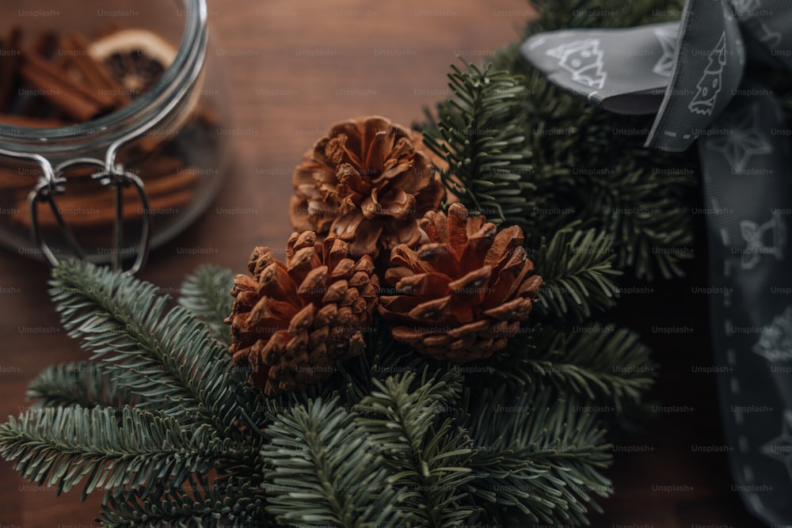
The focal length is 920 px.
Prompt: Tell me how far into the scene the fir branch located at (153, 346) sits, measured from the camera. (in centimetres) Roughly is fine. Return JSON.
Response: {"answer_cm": 32}

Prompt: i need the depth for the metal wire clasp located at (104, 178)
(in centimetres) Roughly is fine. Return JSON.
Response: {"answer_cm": 37}

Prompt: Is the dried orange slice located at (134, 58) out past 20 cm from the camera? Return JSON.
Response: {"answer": true}

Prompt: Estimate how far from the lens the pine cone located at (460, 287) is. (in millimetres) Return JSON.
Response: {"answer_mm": 285}

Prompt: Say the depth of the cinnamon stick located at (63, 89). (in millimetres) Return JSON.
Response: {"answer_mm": 438}

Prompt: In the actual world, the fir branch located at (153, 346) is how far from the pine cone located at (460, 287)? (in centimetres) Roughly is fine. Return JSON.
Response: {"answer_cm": 11}

